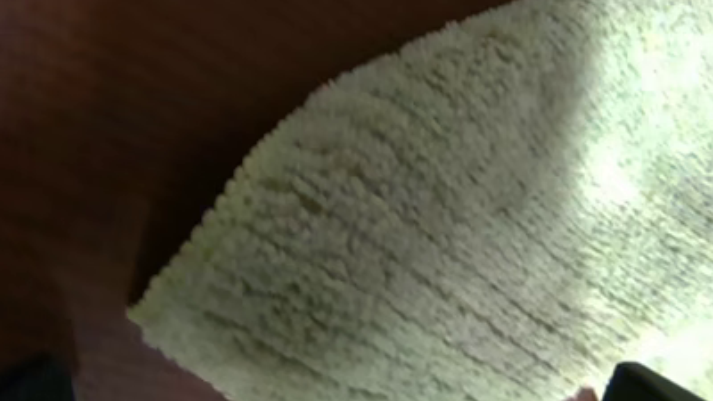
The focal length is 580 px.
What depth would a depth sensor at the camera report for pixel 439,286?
roughly 0.128 m
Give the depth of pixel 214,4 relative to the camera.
roughly 0.097 m
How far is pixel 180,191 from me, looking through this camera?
roughly 0.103 m
